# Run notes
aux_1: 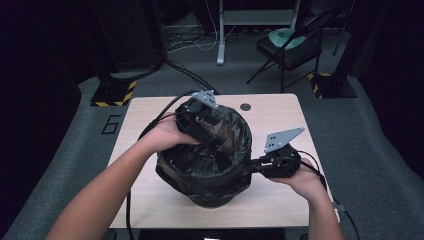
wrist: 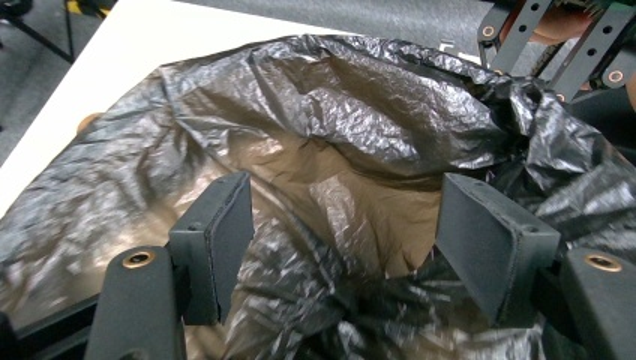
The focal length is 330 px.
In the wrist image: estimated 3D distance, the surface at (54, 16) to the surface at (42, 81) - 32.9 cm
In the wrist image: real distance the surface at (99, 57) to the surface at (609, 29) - 58.5 cm
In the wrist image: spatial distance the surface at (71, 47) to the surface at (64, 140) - 112.9 cm
